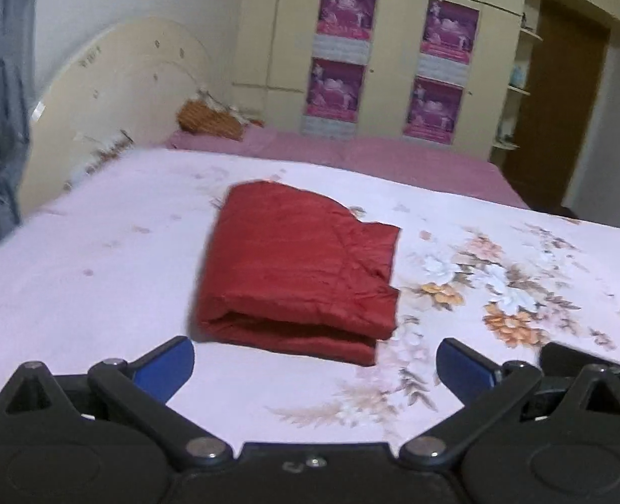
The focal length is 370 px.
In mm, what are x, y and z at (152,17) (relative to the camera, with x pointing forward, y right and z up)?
(1237, -667, 976)

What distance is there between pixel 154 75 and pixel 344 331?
151.0 cm

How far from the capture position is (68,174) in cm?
102.9

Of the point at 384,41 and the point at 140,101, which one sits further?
the point at 384,41

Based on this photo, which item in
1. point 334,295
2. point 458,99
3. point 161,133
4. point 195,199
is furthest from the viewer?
point 458,99

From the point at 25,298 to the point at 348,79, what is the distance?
100.13 inches

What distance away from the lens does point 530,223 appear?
0.85 meters

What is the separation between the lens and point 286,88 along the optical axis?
2.54 m

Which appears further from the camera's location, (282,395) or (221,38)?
(221,38)

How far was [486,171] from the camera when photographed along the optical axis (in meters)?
2.02

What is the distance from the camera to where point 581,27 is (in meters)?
2.26

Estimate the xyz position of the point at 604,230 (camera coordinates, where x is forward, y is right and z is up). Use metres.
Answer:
(0.904, 0.922, 0.069)

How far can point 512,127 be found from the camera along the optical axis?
288.8 cm

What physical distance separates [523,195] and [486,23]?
1.70 meters

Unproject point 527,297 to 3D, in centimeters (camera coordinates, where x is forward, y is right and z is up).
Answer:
(54.8, 36.3, -7.7)

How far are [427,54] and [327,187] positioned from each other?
2.11 metres

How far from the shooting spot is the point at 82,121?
1034mm

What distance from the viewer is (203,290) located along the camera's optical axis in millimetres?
387

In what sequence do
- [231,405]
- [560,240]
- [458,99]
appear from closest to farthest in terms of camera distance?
[231,405] < [560,240] < [458,99]

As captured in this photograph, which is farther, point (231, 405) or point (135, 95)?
point (135, 95)

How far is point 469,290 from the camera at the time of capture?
548mm

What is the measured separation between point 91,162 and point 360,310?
3.847ft

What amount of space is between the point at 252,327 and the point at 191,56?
183.3cm
